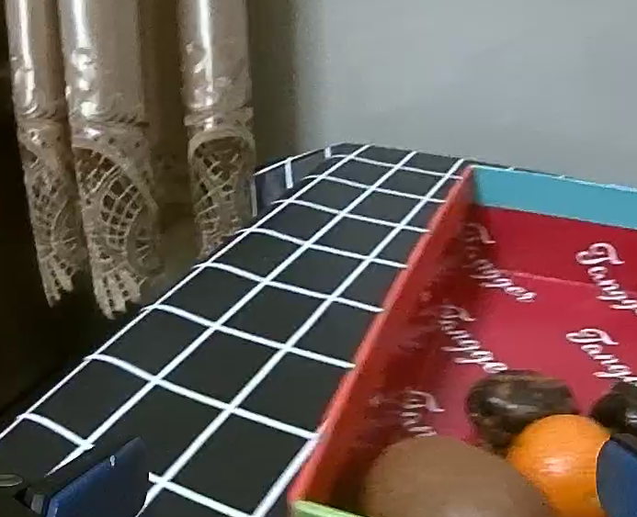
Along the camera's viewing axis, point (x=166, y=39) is 55 centimetres out.
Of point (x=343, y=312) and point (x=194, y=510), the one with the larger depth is point (x=343, y=312).
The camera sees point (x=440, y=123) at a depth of 56 centimetres.
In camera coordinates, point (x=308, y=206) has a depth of 44 centimetres.
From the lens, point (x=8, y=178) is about 60 centimetres away.
